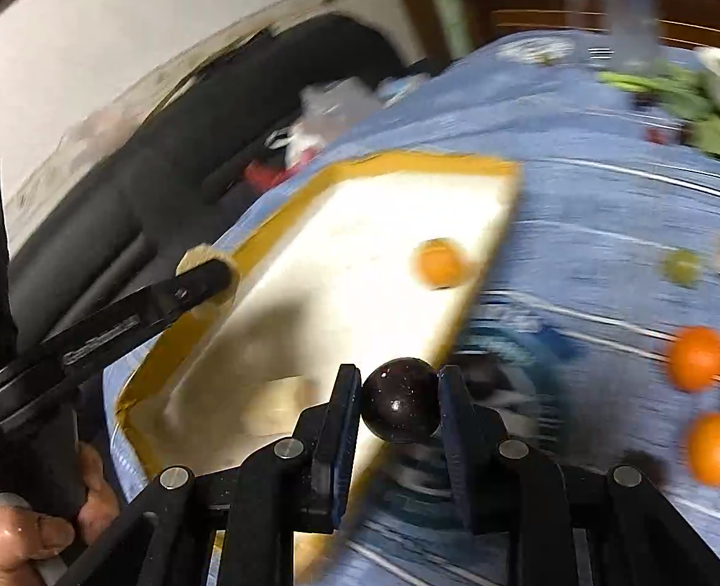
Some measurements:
How far apart, point to point, are the spot at pixel column 400, row 398 and point column 306, row 477? Use a full sentence.
In the real scene, the spot at pixel column 400, row 398 and point column 306, row 477 are separated by 0.046 m, point to point.
From where the camera sits, does point column 367, row 114 lie nearer than the blue tablecloth at pixel column 619, row 221? Write 1 for yes and 0 for no.
0
Of point column 446, row 277 and point column 100, row 205, which has the smaller depth? Use a full sentence.
Out of point column 446, row 277 and point column 100, row 205, closest to the camera is point column 446, row 277.
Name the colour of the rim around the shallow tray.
The rim of the tray is yellow.
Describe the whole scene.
A black gripper holds a dark round object above a table covered with a blue patterned cloth. A white tray with a coloured border sits on the table with a couple of items in it, and more round orange objects and some leafy greenery lie to the right. A black sofa or padded seat is in the background, and part of a person's hand shows at the lower left beside another black device.
Is the separation between the spot at pixel column 400, row 398 and the camera under 0.19 m? Write 1 for yes and 0 for no.
1
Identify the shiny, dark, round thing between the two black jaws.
It is a small, glossy, dark ball-shaped object that looks like a piece of fruit, such as a plum or grape.
